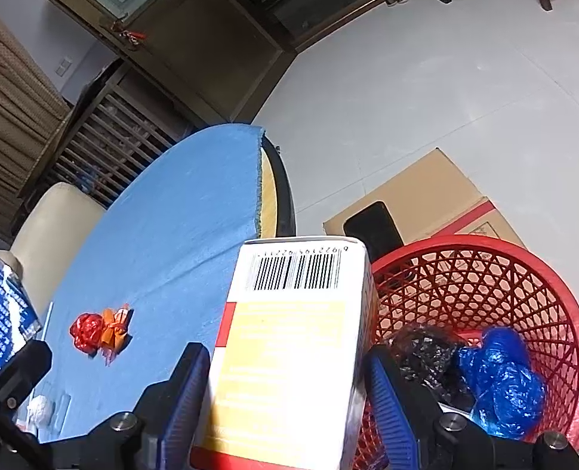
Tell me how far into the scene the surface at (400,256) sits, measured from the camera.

0.323 m

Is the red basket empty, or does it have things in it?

It has things in it, including crumpled black and blue plastic.

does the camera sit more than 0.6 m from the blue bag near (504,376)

no

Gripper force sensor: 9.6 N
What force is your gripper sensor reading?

9.6 N

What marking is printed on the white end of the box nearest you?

A black barcode

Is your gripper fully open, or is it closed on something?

It is closed on a box, with a finger on either side.

